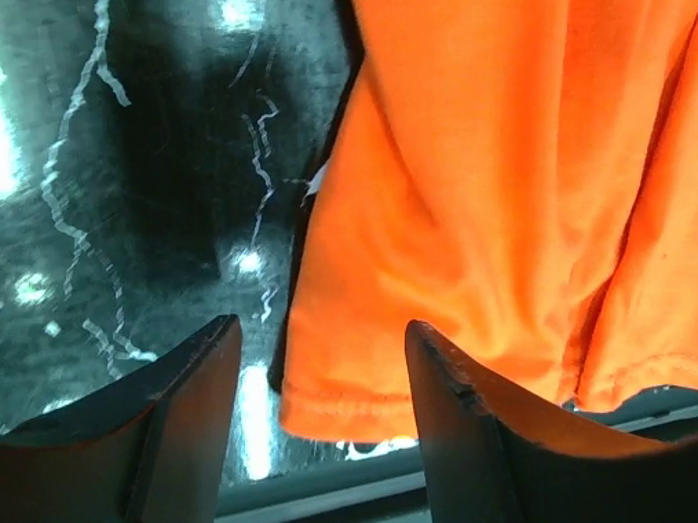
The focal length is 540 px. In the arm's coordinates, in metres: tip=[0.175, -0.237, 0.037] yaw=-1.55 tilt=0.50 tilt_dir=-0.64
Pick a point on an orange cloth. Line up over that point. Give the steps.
Orange cloth: at (545, 186)
Spot straight below the gripper: (300, 298)
Error right in the image ≈ 0.075 m
Error up in the image ≈ 0.033 m
Image right, in the arm's axes = (cos(yaw), sin(yaw)) = (cos(-1.55), sin(-1.55)) = (0.021, -1.000)
Image up, in the arm's axes = (-sin(yaw), cos(yaw)) = (1.000, 0.021)
Move = error right × image right + error up × image up = 0.075 × (0.021, -1.000) + 0.033 × (1.000, 0.021) = (0.035, -0.074) m
Target = tip + move = (0.175, -0.237) + (0.035, -0.074) = (0.210, -0.311) m
Distance to move = √(0.035² + (-0.074)²) = 0.082 m
Already lined up (within 0.02 m)? 0.082 ≥ 0.02, so no
